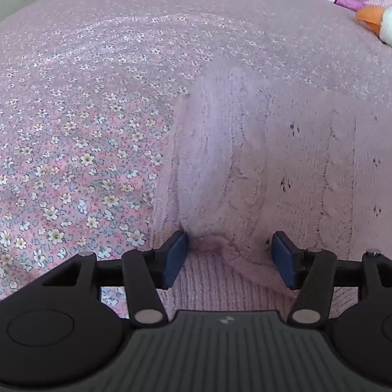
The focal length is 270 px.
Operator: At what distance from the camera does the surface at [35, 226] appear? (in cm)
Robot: 17.5 cm
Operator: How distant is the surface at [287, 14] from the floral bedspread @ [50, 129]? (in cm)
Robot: 59.0 cm
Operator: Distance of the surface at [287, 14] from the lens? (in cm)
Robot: 51.1 cm
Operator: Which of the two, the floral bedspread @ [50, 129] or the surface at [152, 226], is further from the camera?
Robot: the floral bedspread @ [50, 129]
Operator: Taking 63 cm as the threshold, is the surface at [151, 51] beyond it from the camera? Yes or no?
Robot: no
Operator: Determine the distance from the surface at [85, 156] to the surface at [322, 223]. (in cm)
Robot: 19.4 cm
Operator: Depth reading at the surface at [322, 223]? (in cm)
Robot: 16.3 cm
